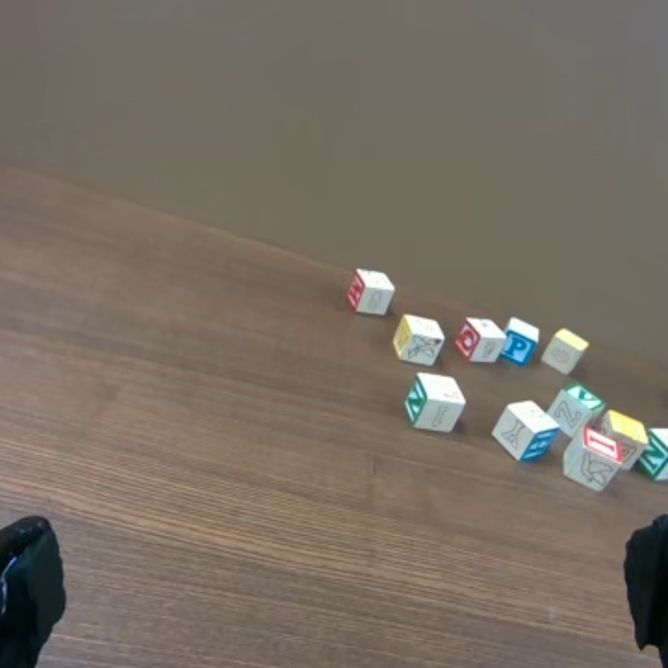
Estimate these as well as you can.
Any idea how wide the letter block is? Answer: Around 4.6 centimetres, I'd say.
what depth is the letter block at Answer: I'd estimate 42.9 centimetres.
